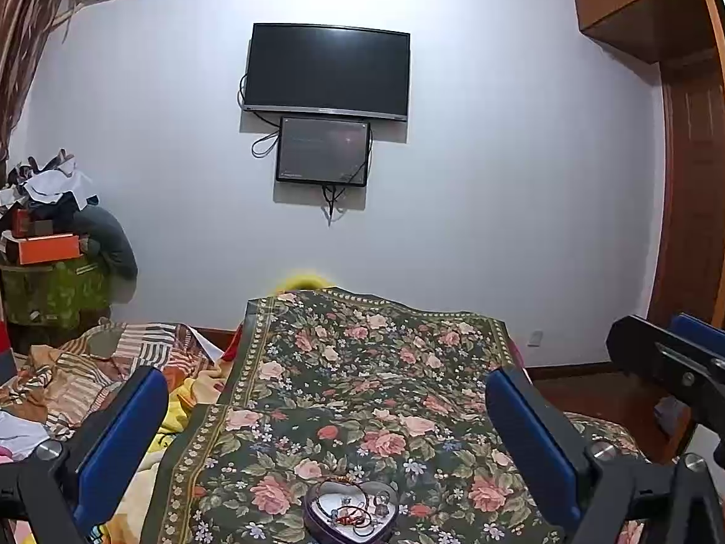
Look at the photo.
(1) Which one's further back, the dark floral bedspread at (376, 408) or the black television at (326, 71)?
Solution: Farther: the black television
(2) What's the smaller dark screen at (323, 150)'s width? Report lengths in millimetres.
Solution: Best guess: 407 millimetres.
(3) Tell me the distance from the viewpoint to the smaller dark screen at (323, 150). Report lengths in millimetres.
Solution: Depth: 1602 millimetres.
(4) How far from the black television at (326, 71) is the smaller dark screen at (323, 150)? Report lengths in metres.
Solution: Somewhere around 0.368 metres.
